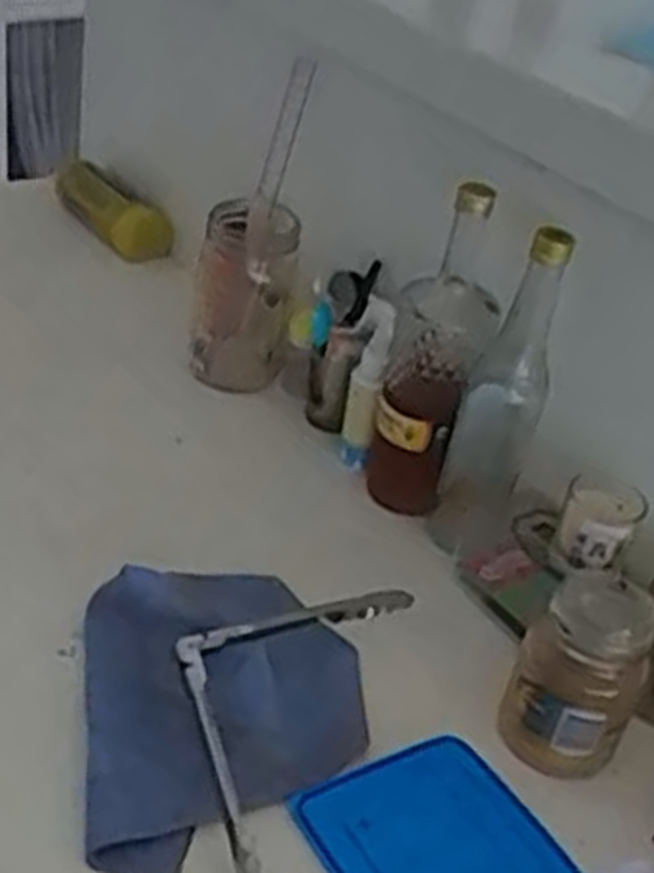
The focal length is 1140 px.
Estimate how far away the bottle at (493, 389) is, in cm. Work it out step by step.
Endpoints: (566, 230), (449, 552)
Actual size ≈ 25.5 cm
Apparent size = √((566 − 449)² + (552 − 230)²) = 343 px
Distance from the camera = focal length × actual size / apparent size = 1140 × 25.5 / 343 = 84.8 cm
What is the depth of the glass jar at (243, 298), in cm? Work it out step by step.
Endpoints: (249, 199), (224, 391)
Actual size ≈ 18.2 cm
Apparent size = √((249 − 224)² + (391 − 199)²) = 194 px
Distance from the camera = focal length × actual size / apparent size = 1140 × 18.2 / 194 = 106.9 cm
